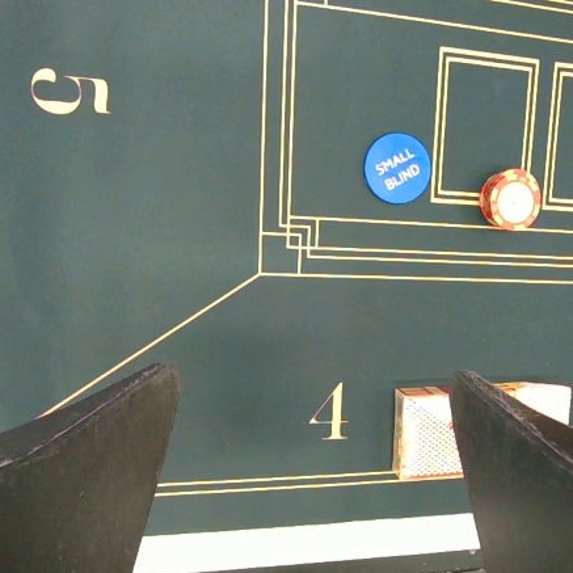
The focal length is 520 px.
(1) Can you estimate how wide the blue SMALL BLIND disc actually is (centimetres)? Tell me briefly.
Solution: roughly 4.9 centimetres
